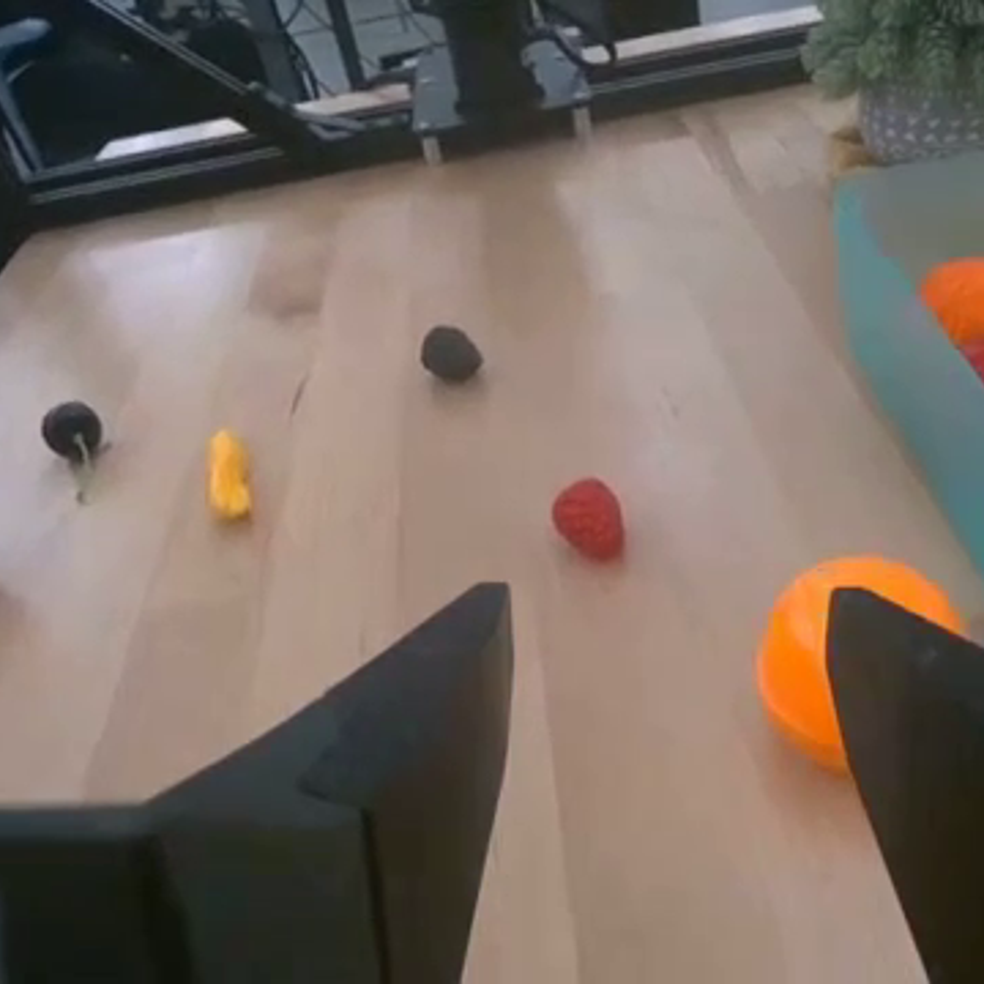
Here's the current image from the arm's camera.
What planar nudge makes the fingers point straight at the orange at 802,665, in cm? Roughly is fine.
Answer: 4cm to the right, 7cm down
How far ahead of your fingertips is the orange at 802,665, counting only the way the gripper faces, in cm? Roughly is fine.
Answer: 10cm
